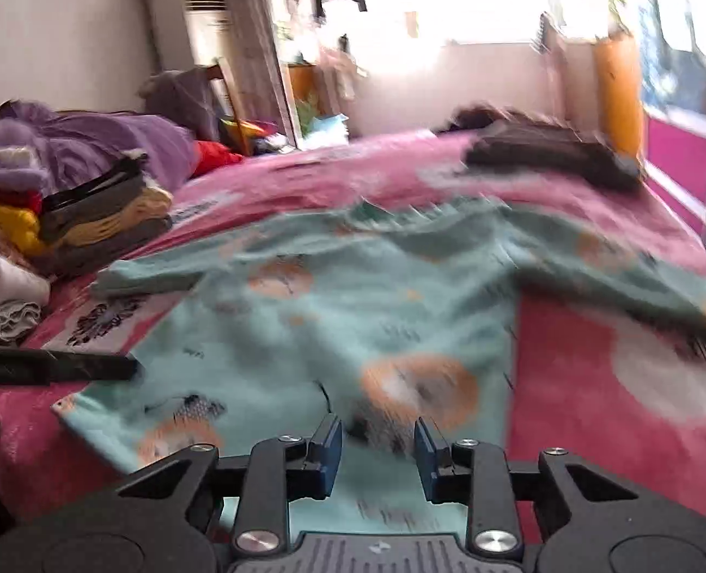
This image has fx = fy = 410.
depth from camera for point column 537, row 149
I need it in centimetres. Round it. 59
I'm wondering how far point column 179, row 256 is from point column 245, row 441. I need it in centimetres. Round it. 38
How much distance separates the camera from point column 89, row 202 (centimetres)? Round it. 62
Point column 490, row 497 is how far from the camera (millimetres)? 66
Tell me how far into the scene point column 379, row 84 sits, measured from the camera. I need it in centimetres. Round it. 341
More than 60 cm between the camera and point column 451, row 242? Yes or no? no
